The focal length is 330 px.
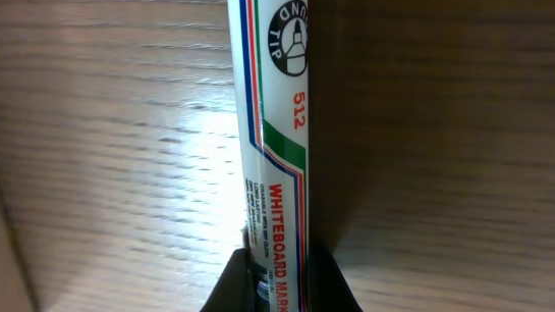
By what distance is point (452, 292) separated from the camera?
0.094 m

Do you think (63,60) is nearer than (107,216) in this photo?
Yes

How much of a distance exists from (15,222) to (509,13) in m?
0.156

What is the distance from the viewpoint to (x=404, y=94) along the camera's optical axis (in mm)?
72

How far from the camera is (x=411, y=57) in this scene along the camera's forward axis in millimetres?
69

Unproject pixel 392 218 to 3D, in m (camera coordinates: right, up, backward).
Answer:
(0.031, -0.017, -0.087)

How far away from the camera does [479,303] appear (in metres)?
0.094

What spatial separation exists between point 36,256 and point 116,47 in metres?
0.091

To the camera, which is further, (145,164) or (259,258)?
(145,164)

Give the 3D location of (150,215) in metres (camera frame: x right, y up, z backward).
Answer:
(-0.039, -0.018, -0.104)

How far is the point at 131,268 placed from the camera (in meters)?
0.116

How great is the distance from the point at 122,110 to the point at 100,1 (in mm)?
27

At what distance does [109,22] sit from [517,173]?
103 mm

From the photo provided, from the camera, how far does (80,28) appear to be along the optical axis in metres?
0.080

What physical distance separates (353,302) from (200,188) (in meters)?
0.052

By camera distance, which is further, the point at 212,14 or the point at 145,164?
the point at 145,164

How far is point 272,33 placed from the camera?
0.180ft

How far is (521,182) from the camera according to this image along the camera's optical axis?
0.076 meters

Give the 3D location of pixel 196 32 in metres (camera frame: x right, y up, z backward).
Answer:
(-0.019, 0.028, -0.075)

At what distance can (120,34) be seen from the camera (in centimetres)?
7.9

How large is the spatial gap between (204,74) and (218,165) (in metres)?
0.025
